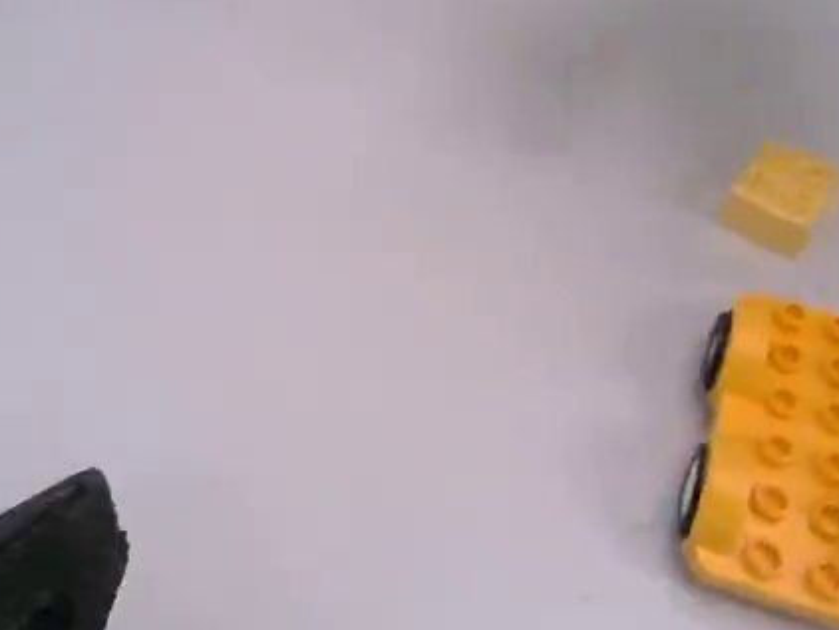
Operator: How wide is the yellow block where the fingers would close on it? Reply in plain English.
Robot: About 34 millimetres.
